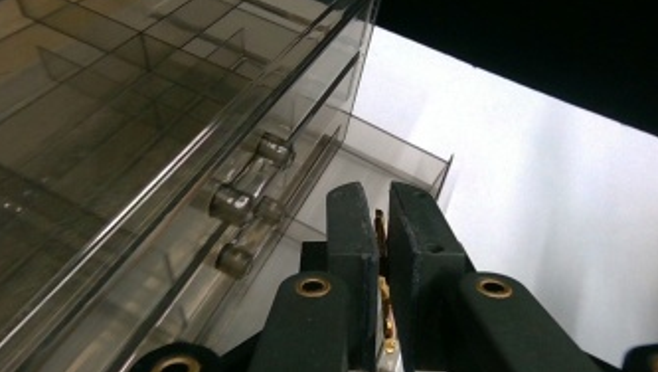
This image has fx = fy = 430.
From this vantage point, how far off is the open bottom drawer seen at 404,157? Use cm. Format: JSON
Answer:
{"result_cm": 24.7}
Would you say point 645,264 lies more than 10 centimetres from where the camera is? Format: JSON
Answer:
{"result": true}
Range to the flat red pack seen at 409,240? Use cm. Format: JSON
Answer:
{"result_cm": null}
